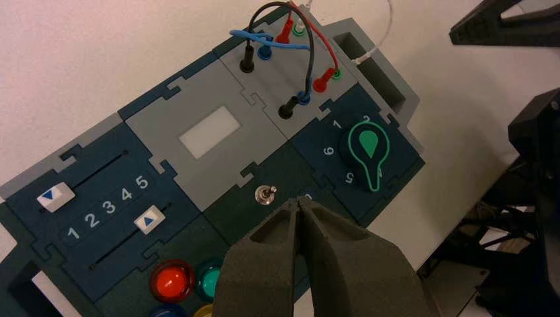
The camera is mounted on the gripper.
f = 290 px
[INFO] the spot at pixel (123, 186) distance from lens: 9.1 inches
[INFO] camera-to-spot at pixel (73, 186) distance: 8.8 inches
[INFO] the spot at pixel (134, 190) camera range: 9.2 inches
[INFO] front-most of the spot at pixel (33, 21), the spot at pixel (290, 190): the spot at pixel (290, 190)
